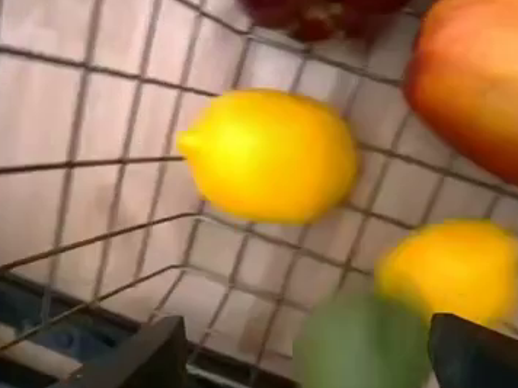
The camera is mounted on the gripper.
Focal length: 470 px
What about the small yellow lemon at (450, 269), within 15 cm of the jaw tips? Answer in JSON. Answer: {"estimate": true}
